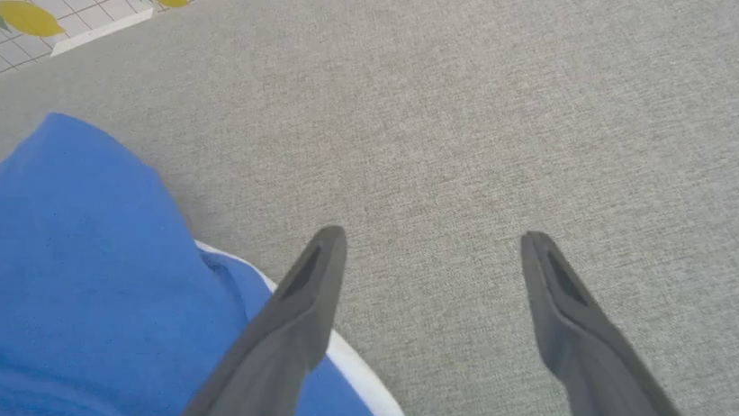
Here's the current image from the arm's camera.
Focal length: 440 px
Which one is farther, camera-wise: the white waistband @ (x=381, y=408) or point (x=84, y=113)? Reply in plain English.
Of the pair the white waistband @ (x=381, y=408) and point (x=84, y=113), the one farther out is point (x=84, y=113).

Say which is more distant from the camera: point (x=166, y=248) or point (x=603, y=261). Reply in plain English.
Comparing how far point (x=166, y=248) and point (x=603, y=261) are from the camera, the farther is point (x=166, y=248).

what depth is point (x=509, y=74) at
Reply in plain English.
The photo places point (x=509, y=74) at a depth of 21.0 centimetres.

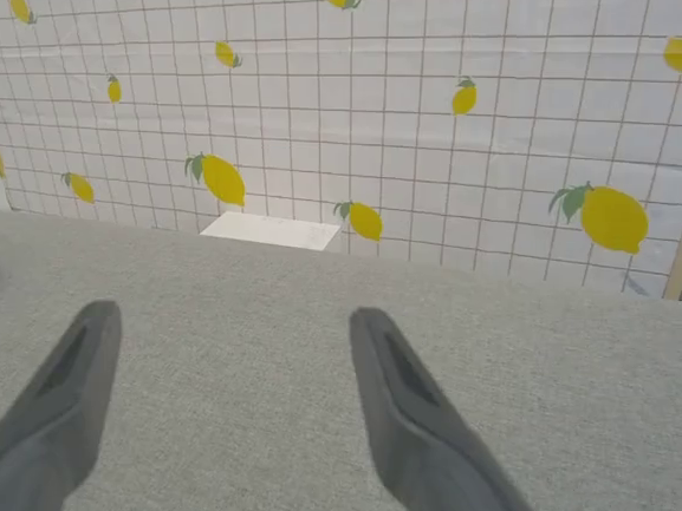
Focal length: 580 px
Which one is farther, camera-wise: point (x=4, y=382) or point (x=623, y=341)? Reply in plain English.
Of the pair point (x=4, y=382) and point (x=623, y=341), the one farther out is point (x=623, y=341).

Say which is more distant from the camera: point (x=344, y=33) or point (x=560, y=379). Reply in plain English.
Comparing how far point (x=344, y=33) and point (x=560, y=379) are from the camera, the farther is point (x=344, y=33).

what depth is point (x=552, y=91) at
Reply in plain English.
The photo places point (x=552, y=91) at a depth of 79.8 centimetres.

